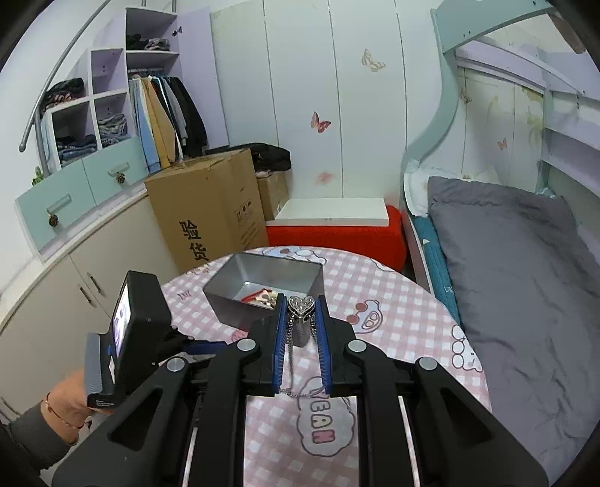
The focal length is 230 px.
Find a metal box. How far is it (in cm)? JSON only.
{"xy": [244, 274], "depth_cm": 37.7}
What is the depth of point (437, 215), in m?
0.916
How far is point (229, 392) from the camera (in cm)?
5.3
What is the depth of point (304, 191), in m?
1.507
